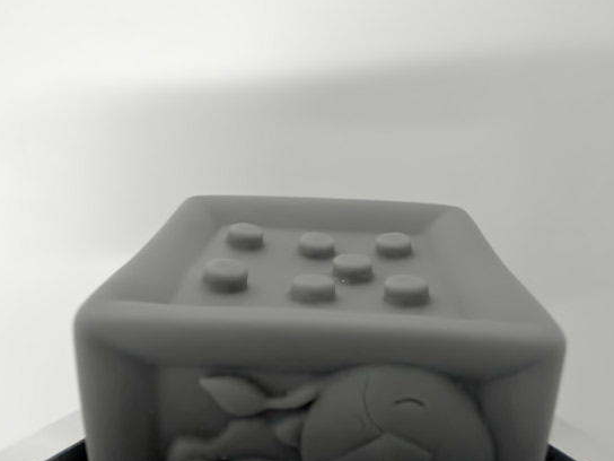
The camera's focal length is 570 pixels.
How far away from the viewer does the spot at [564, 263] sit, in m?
0.158
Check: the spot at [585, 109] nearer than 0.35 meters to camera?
yes
